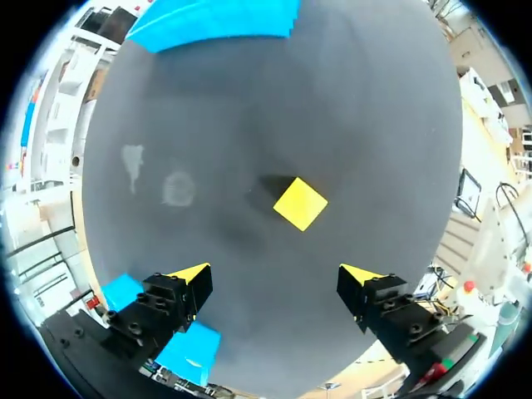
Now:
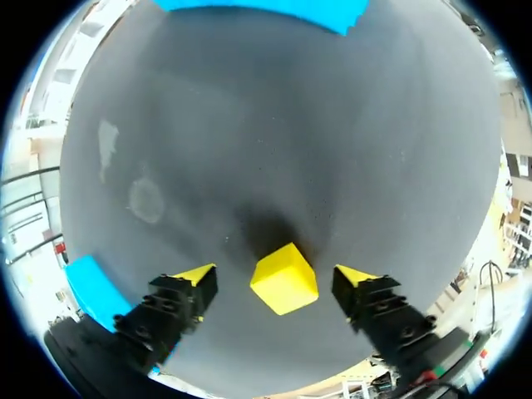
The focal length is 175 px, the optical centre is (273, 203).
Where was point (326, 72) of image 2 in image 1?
[286, 65]
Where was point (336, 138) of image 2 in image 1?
[305, 102]
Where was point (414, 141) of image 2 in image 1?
[364, 87]
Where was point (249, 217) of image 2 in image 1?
[262, 170]
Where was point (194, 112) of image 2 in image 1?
[205, 114]
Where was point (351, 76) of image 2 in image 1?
[303, 61]
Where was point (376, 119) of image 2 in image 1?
[329, 82]
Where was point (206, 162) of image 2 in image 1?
[223, 143]
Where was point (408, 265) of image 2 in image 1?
[402, 181]
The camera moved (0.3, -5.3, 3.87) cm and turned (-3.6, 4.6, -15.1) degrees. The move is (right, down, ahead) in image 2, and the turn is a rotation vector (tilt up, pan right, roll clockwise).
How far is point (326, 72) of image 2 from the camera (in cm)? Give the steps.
Match in image 1: (286, 65)
Lens distortion: too large to triangulate
Depth ≈ 9.4 cm
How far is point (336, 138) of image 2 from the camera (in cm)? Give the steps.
Match in image 1: (305, 102)
Lens distortion: too large to triangulate
Depth ≈ 10.3 cm
